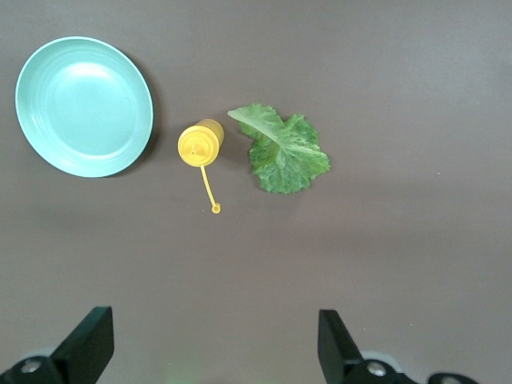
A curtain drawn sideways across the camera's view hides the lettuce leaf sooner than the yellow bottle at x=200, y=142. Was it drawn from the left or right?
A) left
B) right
B
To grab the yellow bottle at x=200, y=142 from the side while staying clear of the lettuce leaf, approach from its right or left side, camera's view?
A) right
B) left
B
